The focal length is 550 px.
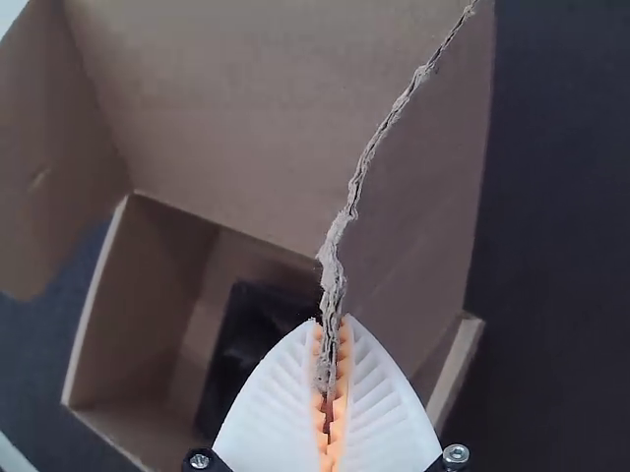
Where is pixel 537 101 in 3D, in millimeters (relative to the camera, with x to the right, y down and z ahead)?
(122, -83, 275)

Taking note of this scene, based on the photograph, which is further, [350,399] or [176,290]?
[176,290]

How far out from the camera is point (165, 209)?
0.898ft

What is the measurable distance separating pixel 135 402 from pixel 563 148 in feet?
0.93

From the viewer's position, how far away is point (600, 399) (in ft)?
0.78

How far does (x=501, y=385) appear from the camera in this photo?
26.0cm

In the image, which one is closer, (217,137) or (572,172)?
(217,137)

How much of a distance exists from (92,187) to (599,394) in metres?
0.27

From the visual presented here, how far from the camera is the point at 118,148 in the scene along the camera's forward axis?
0.23 m

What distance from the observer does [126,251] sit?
255 millimetres

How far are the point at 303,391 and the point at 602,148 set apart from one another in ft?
0.75

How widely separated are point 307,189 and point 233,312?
0.351 feet

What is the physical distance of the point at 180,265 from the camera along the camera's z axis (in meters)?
0.30

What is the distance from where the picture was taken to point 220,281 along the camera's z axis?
0.32 meters

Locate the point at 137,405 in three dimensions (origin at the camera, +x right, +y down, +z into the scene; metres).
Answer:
(-0.108, 0.092, 0.288)

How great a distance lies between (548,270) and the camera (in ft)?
0.86

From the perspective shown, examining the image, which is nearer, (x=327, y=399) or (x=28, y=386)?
(x=327, y=399)
